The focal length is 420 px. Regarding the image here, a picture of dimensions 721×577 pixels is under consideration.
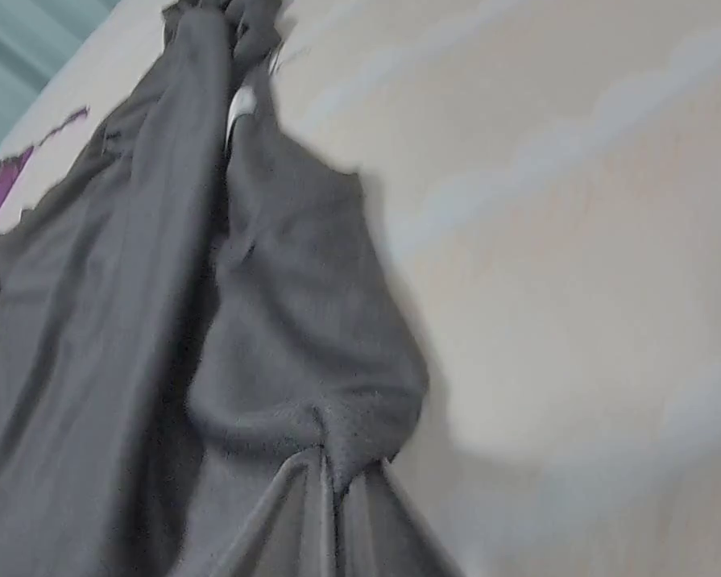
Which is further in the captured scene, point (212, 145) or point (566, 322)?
point (212, 145)

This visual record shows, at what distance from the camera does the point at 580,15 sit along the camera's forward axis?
0.121 metres

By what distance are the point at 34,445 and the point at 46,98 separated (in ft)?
3.611

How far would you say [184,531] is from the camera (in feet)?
0.373

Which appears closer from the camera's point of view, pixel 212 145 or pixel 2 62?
pixel 212 145

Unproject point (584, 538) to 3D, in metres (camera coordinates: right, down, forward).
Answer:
(0.046, 0.051, 0.074)

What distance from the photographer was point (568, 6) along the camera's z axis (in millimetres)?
125

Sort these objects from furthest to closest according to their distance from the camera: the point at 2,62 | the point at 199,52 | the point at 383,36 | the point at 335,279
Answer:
the point at 2,62 → the point at 199,52 → the point at 383,36 → the point at 335,279

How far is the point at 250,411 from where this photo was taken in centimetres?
10.7

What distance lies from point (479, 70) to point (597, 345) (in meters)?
0.101

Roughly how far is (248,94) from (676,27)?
0.592 ft

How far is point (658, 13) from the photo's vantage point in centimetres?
10.5

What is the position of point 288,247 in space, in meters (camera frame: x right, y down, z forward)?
(-0.020, -0.011, 0.117)

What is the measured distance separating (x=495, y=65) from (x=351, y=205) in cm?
7.3

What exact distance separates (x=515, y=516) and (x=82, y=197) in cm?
34.8

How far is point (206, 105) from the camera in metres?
0.194

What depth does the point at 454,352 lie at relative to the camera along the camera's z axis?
103 mm

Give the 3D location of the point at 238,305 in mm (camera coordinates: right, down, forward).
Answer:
(-38, 6, 127)

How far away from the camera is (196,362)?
13.3 centimetres

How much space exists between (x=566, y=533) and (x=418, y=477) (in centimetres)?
3.5

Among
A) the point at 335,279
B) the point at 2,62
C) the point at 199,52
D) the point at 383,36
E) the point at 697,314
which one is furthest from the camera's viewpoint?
the point at 2,62

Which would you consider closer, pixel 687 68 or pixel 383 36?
pixel 687 68

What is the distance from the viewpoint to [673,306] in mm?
81
